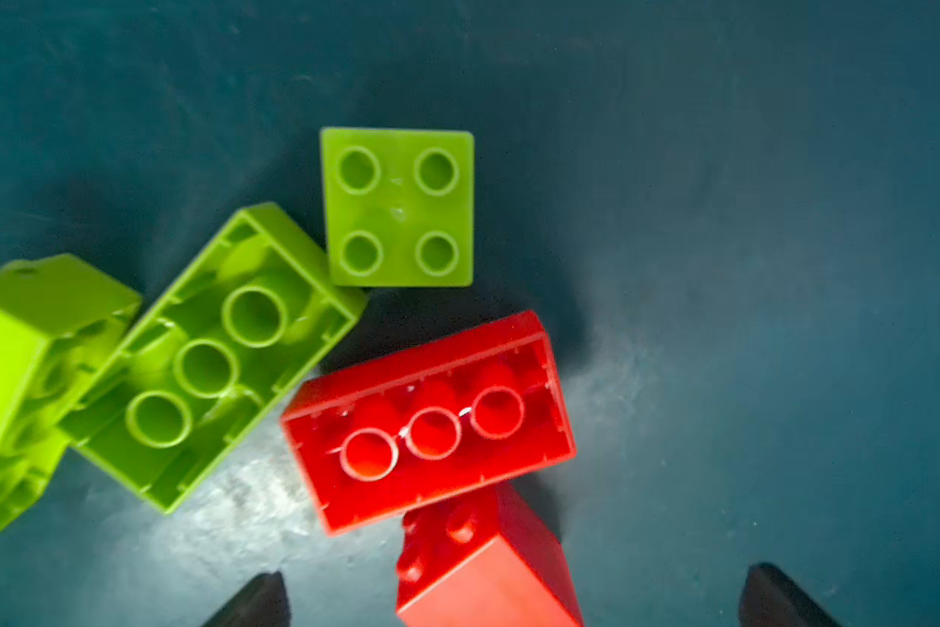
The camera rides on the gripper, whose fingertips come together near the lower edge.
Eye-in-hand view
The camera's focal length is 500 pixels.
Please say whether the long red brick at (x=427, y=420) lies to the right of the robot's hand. no
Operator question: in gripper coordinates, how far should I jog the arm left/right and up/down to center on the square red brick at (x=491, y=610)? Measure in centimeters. 0.6 left, 2.5 down
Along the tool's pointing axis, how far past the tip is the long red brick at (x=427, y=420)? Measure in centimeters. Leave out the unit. 3.7
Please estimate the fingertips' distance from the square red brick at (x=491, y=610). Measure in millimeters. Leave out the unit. 33
